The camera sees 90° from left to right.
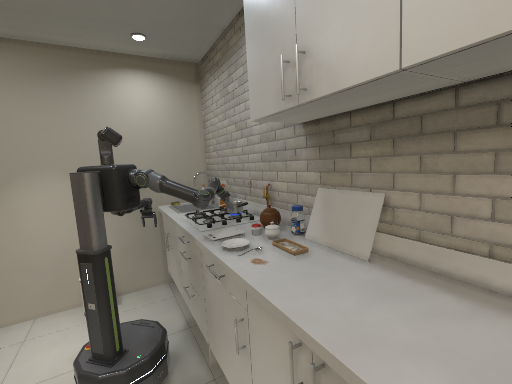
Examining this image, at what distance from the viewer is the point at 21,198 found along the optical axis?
2.29m

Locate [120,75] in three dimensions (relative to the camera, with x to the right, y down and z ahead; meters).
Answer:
(-1.368, -1.176, 2.581)

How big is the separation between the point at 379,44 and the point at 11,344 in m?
3.13

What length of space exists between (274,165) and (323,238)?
0.69 meters

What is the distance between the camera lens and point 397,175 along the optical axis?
1.01m

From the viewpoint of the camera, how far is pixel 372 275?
926 mm

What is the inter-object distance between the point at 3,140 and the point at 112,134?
1558 mm

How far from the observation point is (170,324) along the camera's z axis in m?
2.19

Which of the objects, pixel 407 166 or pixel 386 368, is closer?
pixel 386 368

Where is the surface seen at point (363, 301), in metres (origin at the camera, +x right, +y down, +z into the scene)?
(0.322, 0.328, 0.766)

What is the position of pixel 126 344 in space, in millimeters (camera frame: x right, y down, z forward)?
(-807, 950, 1593)

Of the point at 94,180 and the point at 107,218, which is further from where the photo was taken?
the point at 107,218

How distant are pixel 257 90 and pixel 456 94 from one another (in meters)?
0.78

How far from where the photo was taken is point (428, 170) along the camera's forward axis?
0.91 m

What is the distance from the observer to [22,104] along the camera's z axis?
7.349 ft

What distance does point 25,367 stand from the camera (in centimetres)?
180.2

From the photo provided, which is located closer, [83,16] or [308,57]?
[308,57]

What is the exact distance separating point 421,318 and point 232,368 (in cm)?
102.8

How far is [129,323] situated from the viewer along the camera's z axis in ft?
5.93

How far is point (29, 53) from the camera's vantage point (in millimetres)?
2236

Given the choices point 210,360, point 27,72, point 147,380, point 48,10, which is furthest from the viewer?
point 27,72

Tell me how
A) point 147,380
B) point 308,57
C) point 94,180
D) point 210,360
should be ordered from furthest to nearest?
1. point 210,360
2. point 147,380
3. point 94,180
4. point 308,57

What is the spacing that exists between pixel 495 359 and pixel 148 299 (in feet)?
9.01
